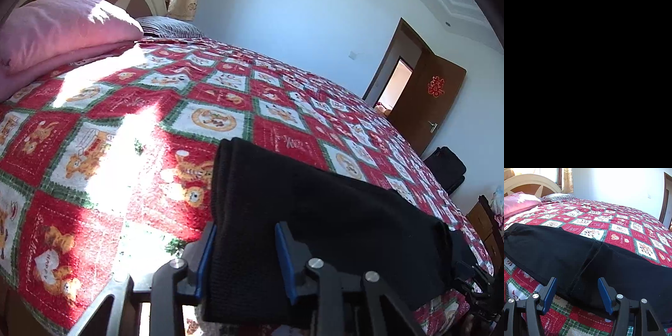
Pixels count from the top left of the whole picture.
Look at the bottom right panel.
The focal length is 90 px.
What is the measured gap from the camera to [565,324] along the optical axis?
9.9cm

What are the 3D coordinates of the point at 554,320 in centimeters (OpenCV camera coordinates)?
(-5.0, 10.8, 9.9)

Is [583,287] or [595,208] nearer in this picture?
[583,287]

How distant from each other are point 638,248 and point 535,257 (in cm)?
28.5

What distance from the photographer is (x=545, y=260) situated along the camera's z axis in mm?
167

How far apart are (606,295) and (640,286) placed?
0.101 metres

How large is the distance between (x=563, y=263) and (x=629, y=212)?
0.894 metres

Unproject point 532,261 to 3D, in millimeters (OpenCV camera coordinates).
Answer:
(-120, 20, 162)

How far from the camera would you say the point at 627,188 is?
5.384ft

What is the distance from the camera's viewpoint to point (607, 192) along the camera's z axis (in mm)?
1887

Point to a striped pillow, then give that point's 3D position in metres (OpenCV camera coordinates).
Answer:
[559, 196], at (-0.429, -0.889, 1.143)

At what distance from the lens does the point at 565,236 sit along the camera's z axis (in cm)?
22.4

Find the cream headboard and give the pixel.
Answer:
(526, 181)

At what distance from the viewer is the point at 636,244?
25.8 centimetres

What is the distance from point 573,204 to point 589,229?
23.75 inches

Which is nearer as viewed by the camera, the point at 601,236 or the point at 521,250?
the point at 521,250

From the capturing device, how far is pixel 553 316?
10.4 cm

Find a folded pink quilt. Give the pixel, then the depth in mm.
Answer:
[514,204], 492 mm

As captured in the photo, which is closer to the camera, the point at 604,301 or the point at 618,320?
the point at 618,320

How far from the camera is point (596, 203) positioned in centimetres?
103.7
